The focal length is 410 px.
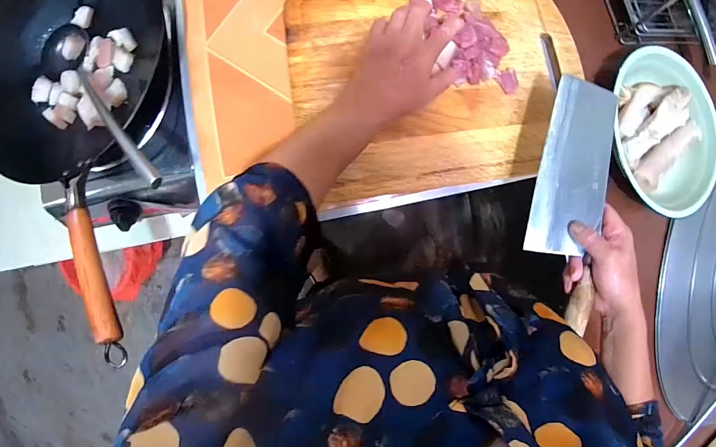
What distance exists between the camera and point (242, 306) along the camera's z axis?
24.0 cm

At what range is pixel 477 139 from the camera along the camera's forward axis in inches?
18.82

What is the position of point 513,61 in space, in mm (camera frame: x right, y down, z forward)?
(204, -207, 473)

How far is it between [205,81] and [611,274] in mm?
514

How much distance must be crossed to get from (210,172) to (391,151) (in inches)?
8.76

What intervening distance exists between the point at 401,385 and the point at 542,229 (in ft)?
0.812

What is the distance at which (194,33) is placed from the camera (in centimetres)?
47.2

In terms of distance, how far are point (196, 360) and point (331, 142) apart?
8.50 inches

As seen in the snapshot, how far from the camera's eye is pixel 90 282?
0.345 metres

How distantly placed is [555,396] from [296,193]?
23.1 cm

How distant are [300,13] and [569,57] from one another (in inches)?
14.56

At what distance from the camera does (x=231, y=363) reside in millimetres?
210

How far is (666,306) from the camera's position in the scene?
20.92 inches

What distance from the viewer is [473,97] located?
476mm

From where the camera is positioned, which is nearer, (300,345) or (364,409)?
(364,409)

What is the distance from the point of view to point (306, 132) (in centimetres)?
34.6

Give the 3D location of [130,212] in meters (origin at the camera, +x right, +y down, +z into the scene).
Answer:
(-0.331, -0.011, 0.527)

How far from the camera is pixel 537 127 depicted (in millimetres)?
479

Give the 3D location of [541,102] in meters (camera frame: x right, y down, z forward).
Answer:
(0.242, -0.154, 0.478)
